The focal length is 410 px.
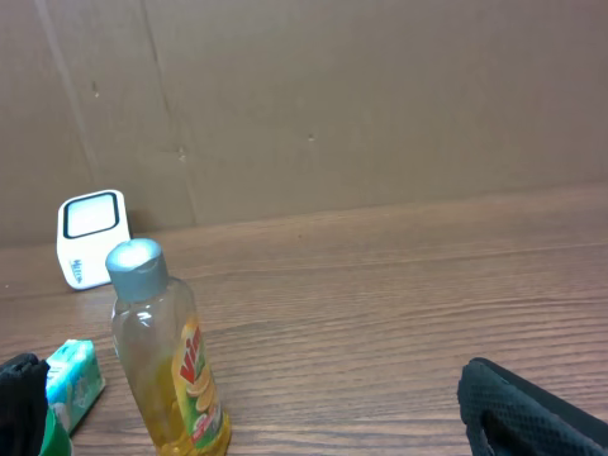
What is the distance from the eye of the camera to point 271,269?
1.647ft

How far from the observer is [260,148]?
1.972 feet

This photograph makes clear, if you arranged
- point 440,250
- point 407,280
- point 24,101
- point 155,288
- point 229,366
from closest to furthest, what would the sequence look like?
point 155,288 → point 229,366 → point 407,280 → point 440,250 → point 24,101

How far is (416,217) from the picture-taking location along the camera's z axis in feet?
1.94

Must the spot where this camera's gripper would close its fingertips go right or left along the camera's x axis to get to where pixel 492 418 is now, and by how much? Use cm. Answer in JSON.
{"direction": "right", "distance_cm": 4.7}

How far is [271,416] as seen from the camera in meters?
0.31

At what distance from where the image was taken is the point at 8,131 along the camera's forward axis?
22.82 inches

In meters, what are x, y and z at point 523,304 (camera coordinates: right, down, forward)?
(0.202, 0.071, 0.400)

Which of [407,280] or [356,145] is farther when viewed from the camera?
[356,145]

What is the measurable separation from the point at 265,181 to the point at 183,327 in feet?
1.35

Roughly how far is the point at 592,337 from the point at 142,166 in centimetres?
57.4

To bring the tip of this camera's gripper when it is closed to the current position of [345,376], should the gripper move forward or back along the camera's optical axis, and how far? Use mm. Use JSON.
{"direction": "forward", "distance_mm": 244}

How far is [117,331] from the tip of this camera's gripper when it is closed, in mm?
164

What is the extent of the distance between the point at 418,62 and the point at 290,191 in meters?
0.25

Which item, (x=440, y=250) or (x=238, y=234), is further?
(x=238, y=234)

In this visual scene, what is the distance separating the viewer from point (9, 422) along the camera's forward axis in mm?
76

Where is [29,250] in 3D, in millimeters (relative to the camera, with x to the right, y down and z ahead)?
(-454, 37, 636)

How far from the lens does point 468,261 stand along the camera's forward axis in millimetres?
473

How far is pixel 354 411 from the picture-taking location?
308 millimetres

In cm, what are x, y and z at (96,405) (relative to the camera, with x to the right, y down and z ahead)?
(-17.5, 15.1, 33.1)

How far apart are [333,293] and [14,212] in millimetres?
560

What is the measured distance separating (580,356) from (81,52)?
0.65 meters

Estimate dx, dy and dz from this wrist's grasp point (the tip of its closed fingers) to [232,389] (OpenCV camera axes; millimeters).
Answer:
(-50, 99, 241)

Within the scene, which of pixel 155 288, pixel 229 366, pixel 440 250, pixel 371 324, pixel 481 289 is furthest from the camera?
pixel 440 250

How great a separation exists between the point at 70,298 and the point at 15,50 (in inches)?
13.99

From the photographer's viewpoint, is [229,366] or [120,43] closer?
[229,366]

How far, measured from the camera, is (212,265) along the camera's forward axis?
1.729 ft
